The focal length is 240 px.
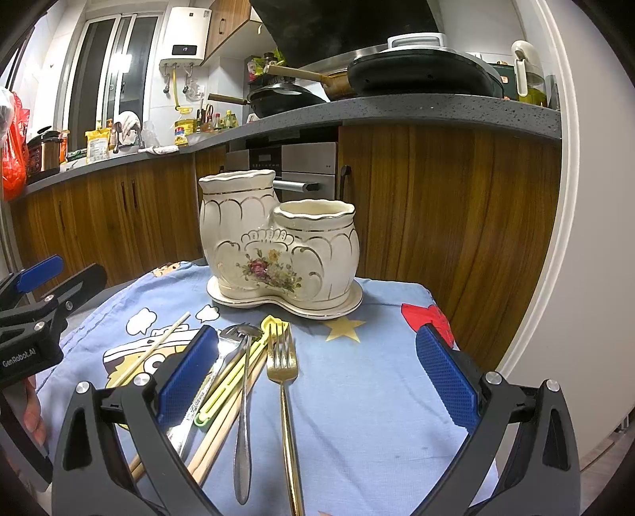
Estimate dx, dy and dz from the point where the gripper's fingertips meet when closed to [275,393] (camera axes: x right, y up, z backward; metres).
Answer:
(-0.032, -0.069, -0.043)

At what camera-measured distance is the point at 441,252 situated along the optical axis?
1.256 ft

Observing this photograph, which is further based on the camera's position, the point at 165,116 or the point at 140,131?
the point at 165,116

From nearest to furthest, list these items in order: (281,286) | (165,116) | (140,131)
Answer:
1. (281,286)
2. (140,131)
3. (165,116)

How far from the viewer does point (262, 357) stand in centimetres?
20.7

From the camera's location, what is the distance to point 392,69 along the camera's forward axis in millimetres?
291

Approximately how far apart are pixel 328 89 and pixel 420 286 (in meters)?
0.696

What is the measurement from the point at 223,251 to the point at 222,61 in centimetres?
188.1

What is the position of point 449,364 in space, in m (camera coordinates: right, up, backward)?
(0.051, -0.040, -0.077)

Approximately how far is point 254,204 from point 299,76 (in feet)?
2.010

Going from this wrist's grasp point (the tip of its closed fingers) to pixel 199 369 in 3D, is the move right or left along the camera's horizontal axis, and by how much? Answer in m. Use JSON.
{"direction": "left", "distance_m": 0.050}

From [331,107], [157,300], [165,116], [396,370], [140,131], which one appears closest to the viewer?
[396,370]

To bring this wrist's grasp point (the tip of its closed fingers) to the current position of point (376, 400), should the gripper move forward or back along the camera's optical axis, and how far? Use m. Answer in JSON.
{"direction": "forward", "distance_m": 0.035}

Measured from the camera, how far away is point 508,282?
297 millimetres

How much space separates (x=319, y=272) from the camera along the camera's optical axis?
0.720 feet

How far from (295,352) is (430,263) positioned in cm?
30.9

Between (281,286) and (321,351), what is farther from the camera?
(281,286)

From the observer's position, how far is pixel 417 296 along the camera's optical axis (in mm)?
305

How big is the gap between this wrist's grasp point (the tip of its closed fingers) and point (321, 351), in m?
0.102

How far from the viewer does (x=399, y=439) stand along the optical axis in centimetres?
12.9

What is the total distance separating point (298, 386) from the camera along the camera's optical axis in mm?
180

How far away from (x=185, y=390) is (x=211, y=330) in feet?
0.115

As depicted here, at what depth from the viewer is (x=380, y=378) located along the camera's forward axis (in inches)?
7.33

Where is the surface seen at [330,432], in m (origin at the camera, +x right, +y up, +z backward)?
(0.011, -0.120, -0.140)

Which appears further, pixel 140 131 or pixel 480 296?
pixel 140 131

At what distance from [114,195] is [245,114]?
110.0cm

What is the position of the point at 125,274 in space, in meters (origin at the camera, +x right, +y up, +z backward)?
(-1.084, -0.081, -1.089)
